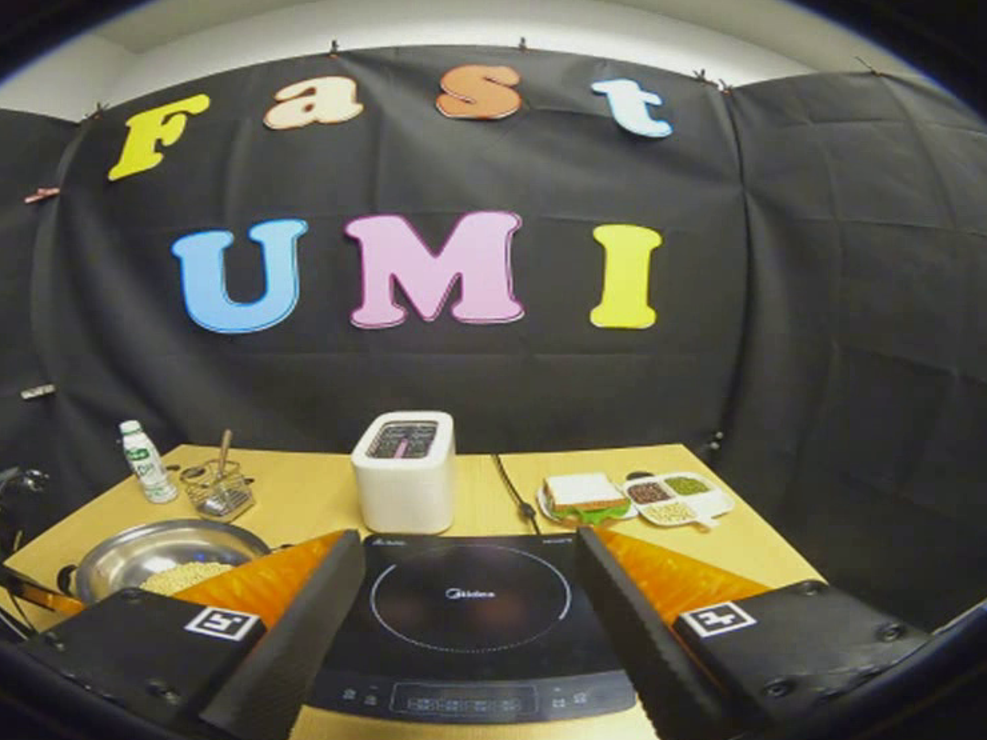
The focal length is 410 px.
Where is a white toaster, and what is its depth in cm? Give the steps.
Position in the image: (403, 454)
Endpoints: (355, 472), (454, 472)
Apparent size = 454 - 355 = 99 px
True size ≈ 12.2 cm
Distance = focal length * true size / apparent size = 410 * 12.2 / 99 = 50.5 cm
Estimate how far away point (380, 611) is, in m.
0.32
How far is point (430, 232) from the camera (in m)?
0.68
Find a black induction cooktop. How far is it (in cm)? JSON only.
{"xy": [468, 643], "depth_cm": 27.5}
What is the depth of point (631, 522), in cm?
50.0
